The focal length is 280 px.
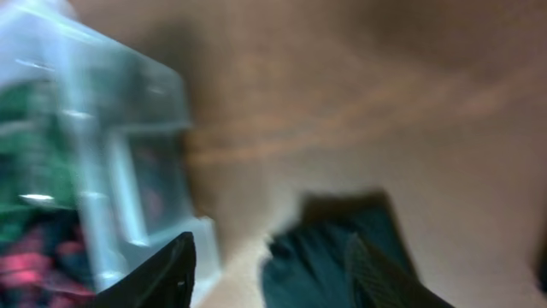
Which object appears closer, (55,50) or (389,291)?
(389,291)

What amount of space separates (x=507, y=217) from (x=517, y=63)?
4.49 inches

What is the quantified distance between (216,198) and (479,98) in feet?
0.83

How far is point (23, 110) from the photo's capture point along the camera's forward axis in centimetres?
23.5

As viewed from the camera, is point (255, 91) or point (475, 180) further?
point (255, 91)

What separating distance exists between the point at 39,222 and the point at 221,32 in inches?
8.92

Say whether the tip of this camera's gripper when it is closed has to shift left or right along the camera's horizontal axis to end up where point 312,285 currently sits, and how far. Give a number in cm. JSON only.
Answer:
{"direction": "right", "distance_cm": 3.5}

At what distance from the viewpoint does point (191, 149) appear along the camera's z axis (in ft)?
1.01

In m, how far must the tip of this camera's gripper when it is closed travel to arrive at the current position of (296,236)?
0.16

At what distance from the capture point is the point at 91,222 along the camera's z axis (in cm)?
17.1

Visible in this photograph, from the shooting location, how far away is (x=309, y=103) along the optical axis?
256 millimetres

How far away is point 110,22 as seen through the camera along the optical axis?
13.31 inches

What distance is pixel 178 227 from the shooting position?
0.873 feet

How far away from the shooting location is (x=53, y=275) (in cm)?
19.8

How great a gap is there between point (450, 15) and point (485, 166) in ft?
0.39

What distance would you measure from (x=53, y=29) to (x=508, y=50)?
0.31m

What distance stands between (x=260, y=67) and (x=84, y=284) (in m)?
0.23

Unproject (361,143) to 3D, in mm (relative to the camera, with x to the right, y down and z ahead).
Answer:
(79, -8, 243)

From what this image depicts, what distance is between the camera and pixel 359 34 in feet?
0.78

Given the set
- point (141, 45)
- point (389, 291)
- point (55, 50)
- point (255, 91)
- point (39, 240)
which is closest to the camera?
point (389, 291)

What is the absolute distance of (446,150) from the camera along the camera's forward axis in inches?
8.63

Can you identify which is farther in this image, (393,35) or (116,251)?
(393,35)

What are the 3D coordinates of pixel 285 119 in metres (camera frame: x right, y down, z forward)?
(0.014, -0.032, 0.266)

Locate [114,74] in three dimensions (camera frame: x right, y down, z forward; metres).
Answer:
(-0.121, -0.061, 0.212)

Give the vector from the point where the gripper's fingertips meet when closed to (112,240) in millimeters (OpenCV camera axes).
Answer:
(-102, 22, 82)

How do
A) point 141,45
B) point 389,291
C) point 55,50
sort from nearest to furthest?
point 389,291 < point 55,50 < point 141,45

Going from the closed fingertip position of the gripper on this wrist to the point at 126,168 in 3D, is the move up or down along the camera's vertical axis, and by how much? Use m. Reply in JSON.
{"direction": "up", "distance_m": 0.023}
